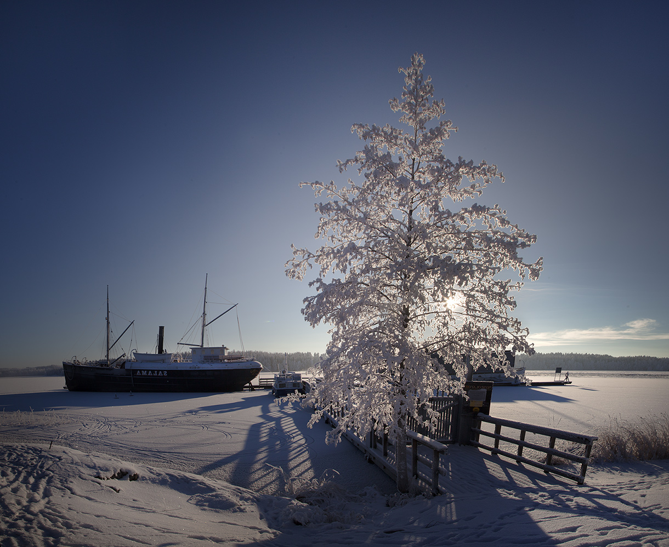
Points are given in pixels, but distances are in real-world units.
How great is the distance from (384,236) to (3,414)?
19.7 metres

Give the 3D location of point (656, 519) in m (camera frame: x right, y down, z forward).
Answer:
(4.18, 3.19, 4.31)

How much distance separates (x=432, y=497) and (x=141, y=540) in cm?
449

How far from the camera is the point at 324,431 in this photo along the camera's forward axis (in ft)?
42.3

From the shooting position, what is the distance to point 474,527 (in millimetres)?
4426

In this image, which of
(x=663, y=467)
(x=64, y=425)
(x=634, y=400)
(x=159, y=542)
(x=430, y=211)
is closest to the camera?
(x=159, y=542)

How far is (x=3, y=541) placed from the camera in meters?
3.55

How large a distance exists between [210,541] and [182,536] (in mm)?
353

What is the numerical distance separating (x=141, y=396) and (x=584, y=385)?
147ft

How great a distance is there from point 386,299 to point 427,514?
352 cm

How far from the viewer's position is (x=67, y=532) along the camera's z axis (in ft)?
12.6

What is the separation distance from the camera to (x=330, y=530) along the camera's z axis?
16.4ft

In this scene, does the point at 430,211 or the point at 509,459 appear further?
the point at 509,459

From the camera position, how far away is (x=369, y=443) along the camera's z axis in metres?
9.32

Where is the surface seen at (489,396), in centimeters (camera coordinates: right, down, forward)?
(439, 348, 941)

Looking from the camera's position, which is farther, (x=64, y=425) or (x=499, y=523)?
(x=64, y=425)

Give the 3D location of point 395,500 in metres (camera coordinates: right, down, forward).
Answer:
(1.12, 4.17, 6.10)

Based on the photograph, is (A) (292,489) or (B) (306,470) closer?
(A) (292,489)

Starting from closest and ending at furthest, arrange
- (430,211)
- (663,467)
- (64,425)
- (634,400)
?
(430,211), (663,467), (64,425), (634,400)

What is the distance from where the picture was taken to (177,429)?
12.9 meters

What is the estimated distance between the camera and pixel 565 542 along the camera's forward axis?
12.2 ft

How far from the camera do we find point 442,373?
6.37 m

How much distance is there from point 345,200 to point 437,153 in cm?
200
